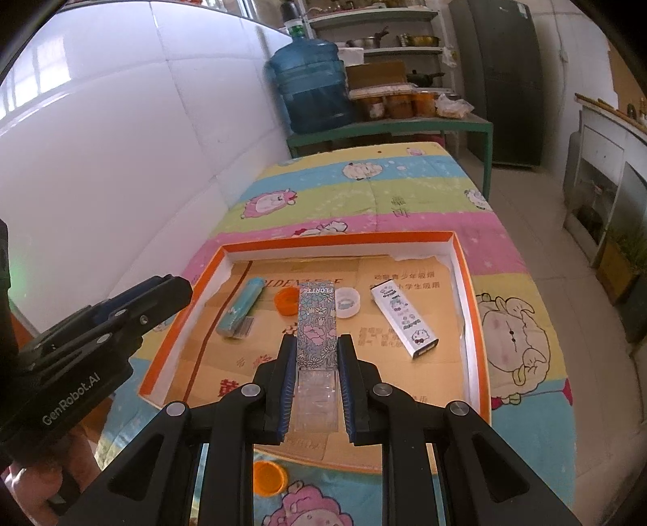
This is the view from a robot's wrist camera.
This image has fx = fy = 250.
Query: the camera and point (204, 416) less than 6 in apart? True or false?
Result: true
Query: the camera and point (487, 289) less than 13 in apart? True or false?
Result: true
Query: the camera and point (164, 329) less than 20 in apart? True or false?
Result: true
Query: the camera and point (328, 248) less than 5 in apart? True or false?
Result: false
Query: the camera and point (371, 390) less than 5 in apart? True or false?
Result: true
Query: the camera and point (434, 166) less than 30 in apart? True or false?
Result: true
